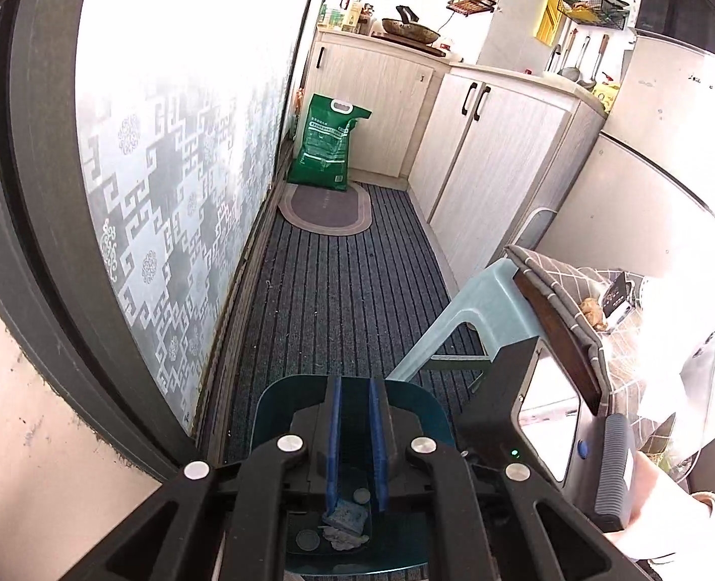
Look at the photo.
Estimate the distance between the camera and the point at (97, 330). Answer in a sentence. That's 13.8 cm.
Determine whether the point at (327, 199) is positioned farther from the camera than the point at (129, 201). Return a boolean. True
Can you tell if the point at (481, 85) is closer to the camera than the point at (462, 555)? Return a boolean. False
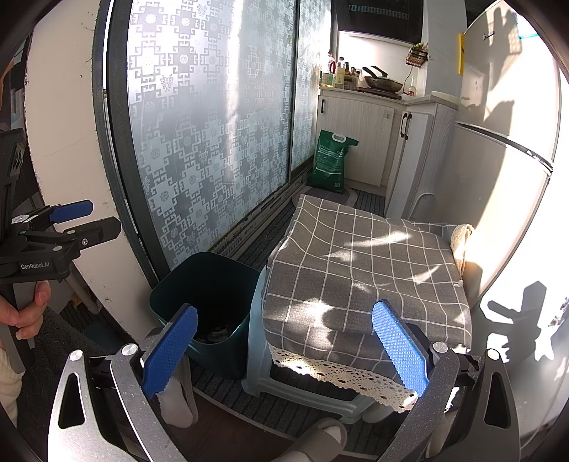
Estimate the distance between the camera and the point at (447, 207). Answer in a sentence. That's 40.5 cm.
Determine whether the point at (208, 197) is positioned farther from the camera than the point at (288, 324). Return a boolean. True
Can you tell if the point at (328, 203) is closer to the camera than the point at (296, 251)? Return a boolean. False
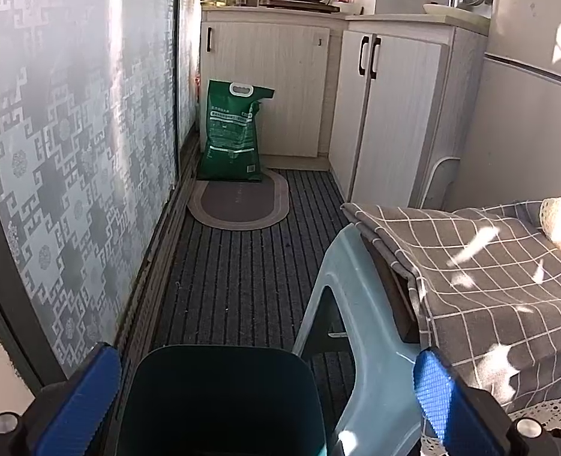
Estimate the distance between the camera and the point at (286, 124). Answer in a sentence. That's 158.8 cm.
Determine whether the point at (266, 363) is positioned farther from the camera than the point at (369, 58). Return a boolean. False
Can you tell if the point at (203, 103) is closer to the camera than the point at (524, 442)? Return a boolean. False
